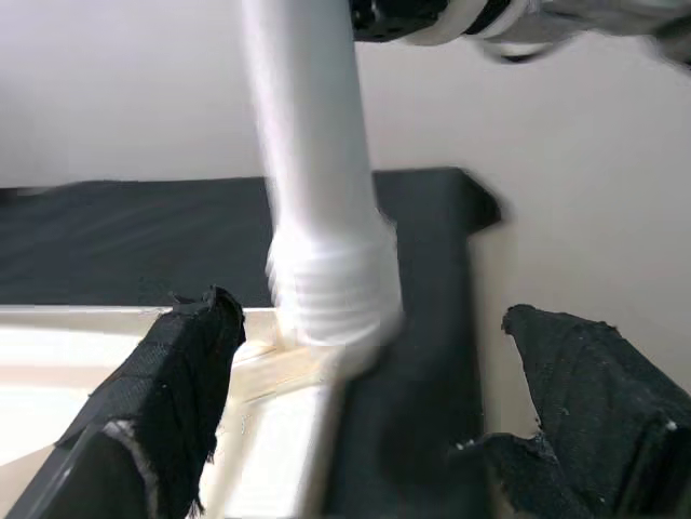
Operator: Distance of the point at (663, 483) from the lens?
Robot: Approximately 6.1 cm.
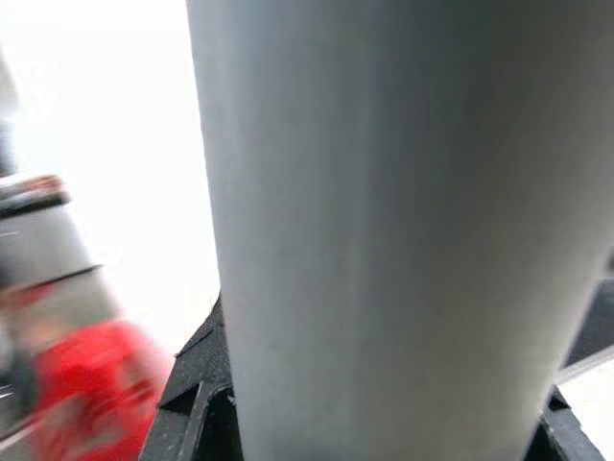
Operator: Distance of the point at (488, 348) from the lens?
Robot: Approximately 5.2 cm.
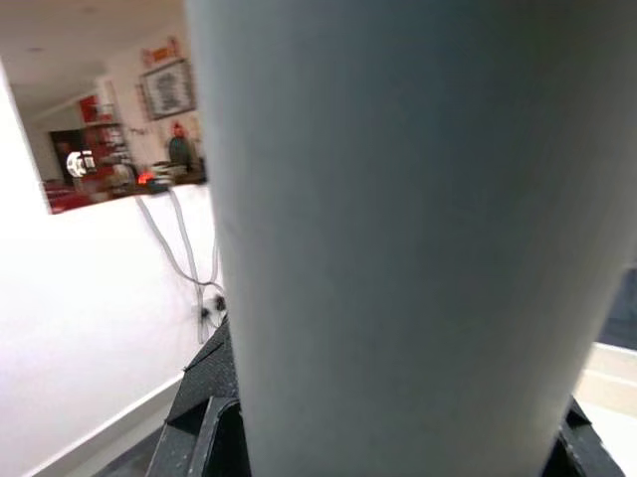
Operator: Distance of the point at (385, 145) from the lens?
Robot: Approximately 4.5 cm.
